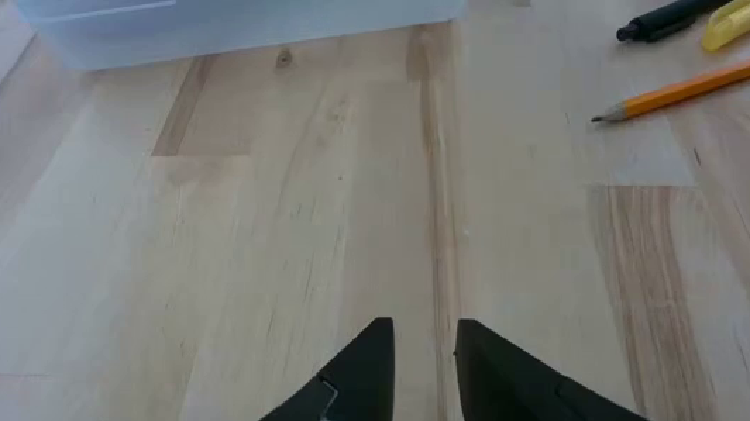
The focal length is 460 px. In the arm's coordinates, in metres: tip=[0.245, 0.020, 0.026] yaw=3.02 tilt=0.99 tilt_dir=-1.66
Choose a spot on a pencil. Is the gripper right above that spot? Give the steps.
Pencil: at (740, 71)
Spot straight below the gripper: (423, 396)
Error right in the picture ≈ 0.151 m
Error up in the picture ≈ 0.140 m
Picture right, in the arm's axes = (cos(yaw), sin(yaw)) = (cos(3.02), sin(3.02)) = (-0.993, 0.121)
Picture up, in the arm's axes = (-sin(yaw), cos(yaw)) = (-0.121, -0.993)
Move = error right × picture right + error up × picture up = 0.151 × (-0.993, 0.121) + 0.140 × (-0.121, -0.993) = (-0.167, -0.121) m
Target = tip + move = (0.245, 0.020) + (-0.167, -0.121) = (0.078, -0.101) m
Distance to move = √((-0.167)² + (-0.121)²) = 0.206 m
Lined up (within 0.02 m)? 0.206 ≥ 0.02, so no
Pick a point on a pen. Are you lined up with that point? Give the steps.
Pen: at (659, 23)
Spot straight below the gripper: (423, 396)
Error right in the picture ≈ 0.125 m
Error up in the picture ≈ 0.175 m
Picture right, in the arm's axes = (cos(yaw), sin(yaw)) = (cos(3.02), sin(3.02)) = (-0.993, 0.121)
Picture up, in the arm's axes = (-sin(yaw), cos(yaw)) = (-0.121, -0.993)
Move = error right × picture right + error up × picture up = 0.125 × (-0.993, 0.121) + 0.175 × (-0.121, -0.993) = (-0.145, -0.159) m
Target = tip + move = (0.245, 0.020) + (-0.145, -0.159) = (0.100, -0.139) m
Distance to move = √((-0.145)² + (-0.159)²) = 0.215 m
Lined up (within 0.02 m)? 0.215 ≥ 0.02, so no
